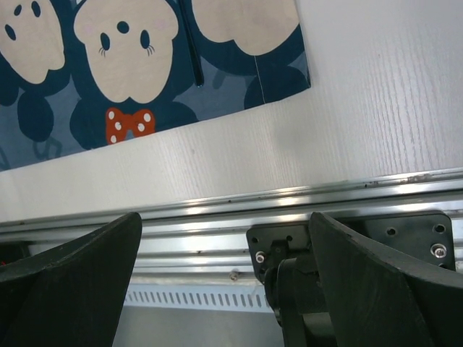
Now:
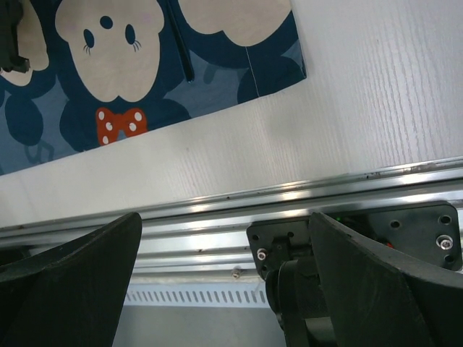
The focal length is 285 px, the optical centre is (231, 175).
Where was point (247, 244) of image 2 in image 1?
[246, 247]
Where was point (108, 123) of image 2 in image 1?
[117, 123]
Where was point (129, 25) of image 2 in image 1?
[144, 31]
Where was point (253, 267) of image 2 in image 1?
[251, 270]
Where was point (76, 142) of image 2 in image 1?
[84, 139]
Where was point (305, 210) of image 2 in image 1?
[304, 215]
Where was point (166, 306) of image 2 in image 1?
[163, 308]
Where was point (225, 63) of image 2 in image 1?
[234, 70]
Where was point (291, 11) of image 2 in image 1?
[298, 25]
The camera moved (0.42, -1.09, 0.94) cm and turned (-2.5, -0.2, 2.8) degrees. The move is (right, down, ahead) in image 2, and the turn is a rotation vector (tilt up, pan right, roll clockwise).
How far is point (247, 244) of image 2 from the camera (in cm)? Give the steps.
In image 1: (246, 247)
Lens distortion: small
With the camera's turn undone = (246, 247) rotated by (2.5, 0.2, -2.8) degrees = (250, 233)
Shift in y = 233 - 244 = -11 px
Pixels from centre = 233 - 175 = 58 px
Depth = (focal length · move down - pixels from centre · move ahead) / shift = (285 · (-1.09) - 58 · 0.94) / (-11) = (-310.65 - 54.52) / (-11) = -365.17 / (-11) = 33.2 cm
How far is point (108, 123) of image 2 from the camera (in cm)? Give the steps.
In image 1: (117, 123)
Lens distortion: small
With the camera's turn undone = (117, 123) rotated by (2.5, 0.2, -2.8) degrees = (114, 116)
Shift in y = 116 - 123 = -7 px, too small to triangulate
Depth ≈ 34.2 cm
